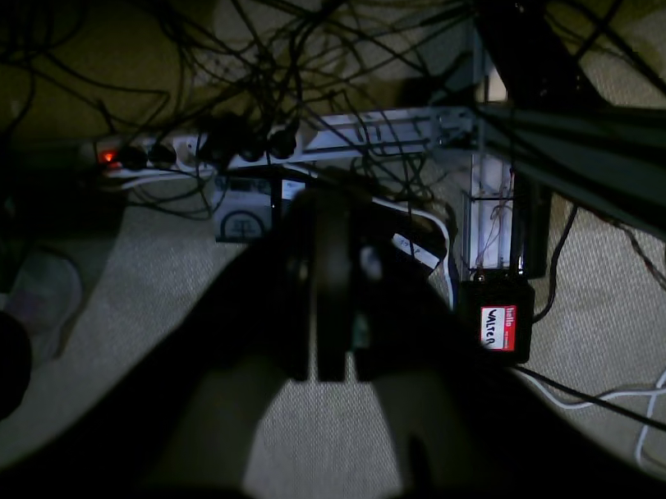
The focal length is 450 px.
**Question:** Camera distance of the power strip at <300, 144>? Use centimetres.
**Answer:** 60.4

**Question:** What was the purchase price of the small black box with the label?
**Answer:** The photo cannot show that.

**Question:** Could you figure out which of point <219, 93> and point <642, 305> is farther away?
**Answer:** point <642, 305>

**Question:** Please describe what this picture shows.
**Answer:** The picture shows a dimly lit, carpet-like surface with tangled dark cables, a strip with plugs and a glowing red light, metal framing, and a small black box bearing a red and white label, with the dark, blurred gripper in the foreground.

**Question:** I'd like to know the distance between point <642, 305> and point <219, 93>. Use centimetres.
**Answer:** 75.2

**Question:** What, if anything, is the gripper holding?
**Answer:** The gripper does not appear to be holding anything.

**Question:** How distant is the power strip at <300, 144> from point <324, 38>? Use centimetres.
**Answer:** 14.6

